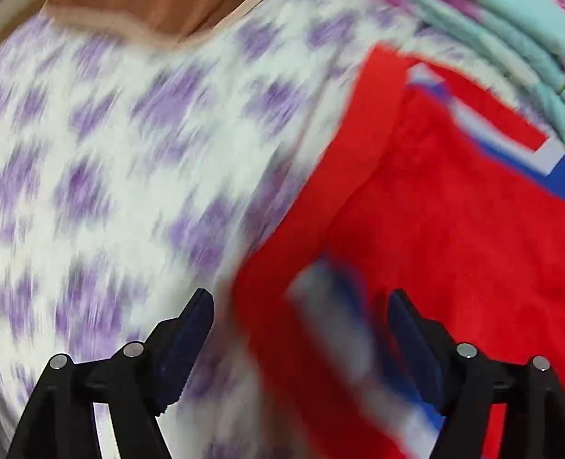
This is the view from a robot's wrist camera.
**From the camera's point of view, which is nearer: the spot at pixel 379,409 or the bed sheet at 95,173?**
the spot at pixel 379,409

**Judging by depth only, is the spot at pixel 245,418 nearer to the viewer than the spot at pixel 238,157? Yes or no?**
yes

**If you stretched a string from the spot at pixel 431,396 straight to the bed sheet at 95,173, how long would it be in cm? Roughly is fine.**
about 23 cm

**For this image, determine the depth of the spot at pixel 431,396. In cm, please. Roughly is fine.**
about 7 cm

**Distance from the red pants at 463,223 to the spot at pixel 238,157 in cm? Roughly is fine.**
about 15 cm

